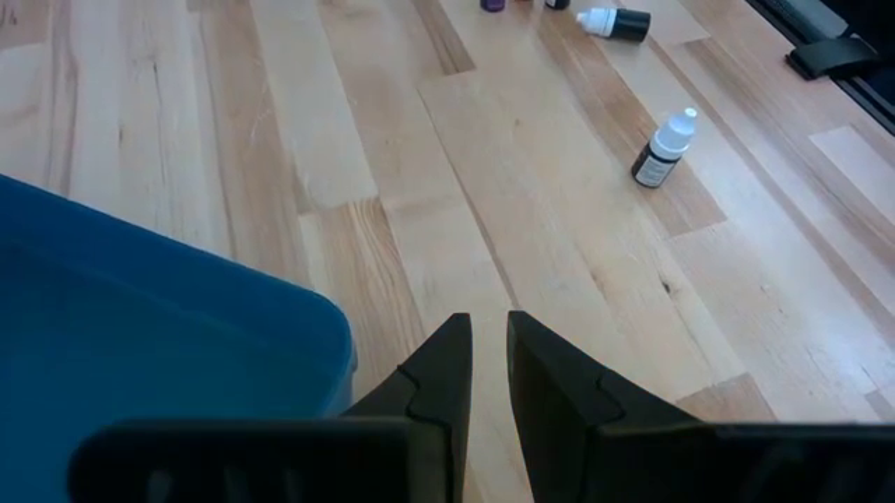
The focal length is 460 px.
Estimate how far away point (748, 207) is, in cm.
25.1
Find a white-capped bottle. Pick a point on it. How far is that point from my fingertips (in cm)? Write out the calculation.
Where the fingertips would meet: pixel (492, 334), depth ≈ 11.0 cm
White-capped bottle: pixel (669, 144), depth ≈ 23.0 cm
Ahead = object depth − fingertip depth = 23.0 − 11.0 = 12.0 cm
Right of the fingertips ≈ 10.1 cm
Down from the fingertips ≈ -7.6 cm
Distance = √(ahead² + right² + down²) = √(12.0² + 10.1² + (-7.6)²) = 17.4 cm
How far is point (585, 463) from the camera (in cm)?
6.1
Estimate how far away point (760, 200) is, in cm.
25.5
